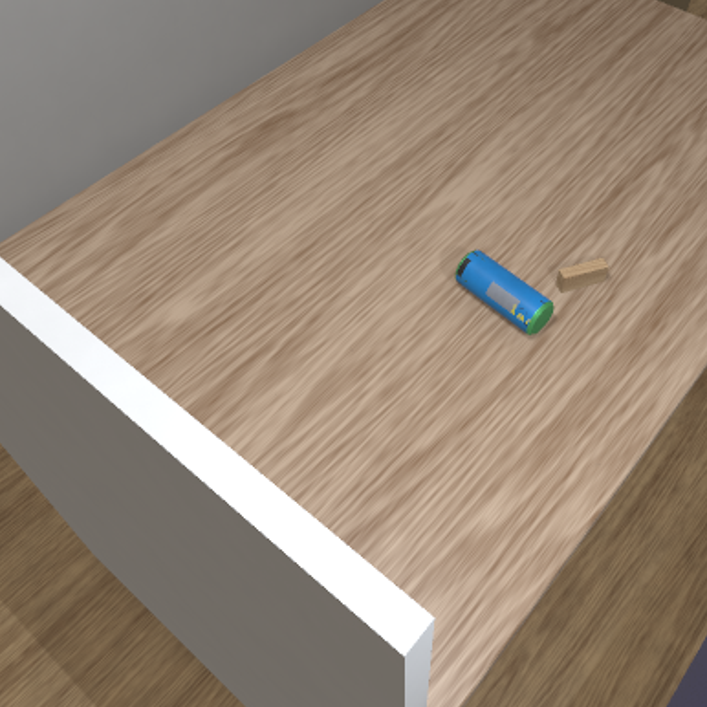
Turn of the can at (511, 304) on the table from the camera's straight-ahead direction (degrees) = 38
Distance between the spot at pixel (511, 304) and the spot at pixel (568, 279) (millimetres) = 101
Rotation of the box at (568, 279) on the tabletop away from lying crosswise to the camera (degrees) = 17
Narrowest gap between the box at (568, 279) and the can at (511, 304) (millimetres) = 45
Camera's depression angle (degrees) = 55
